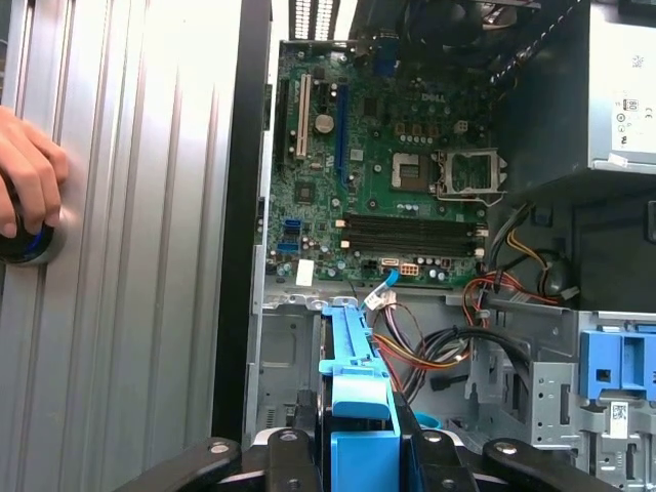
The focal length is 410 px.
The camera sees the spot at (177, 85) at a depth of 0.44 m.
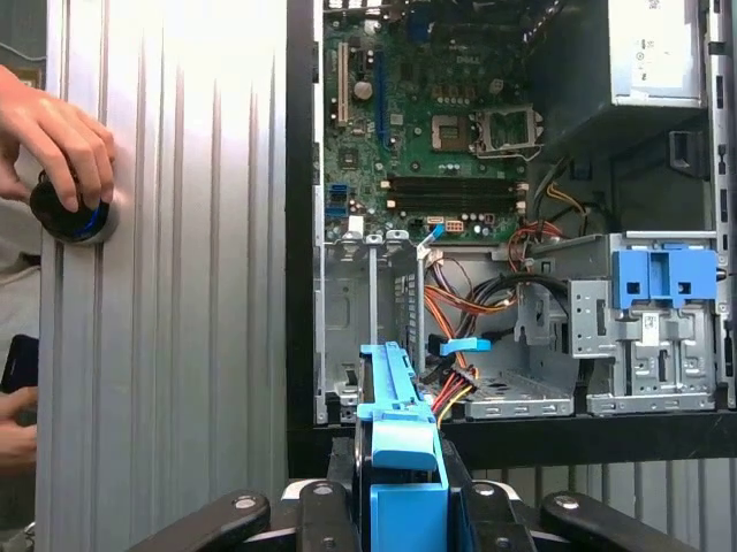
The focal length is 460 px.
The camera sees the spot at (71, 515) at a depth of 0.46 m.
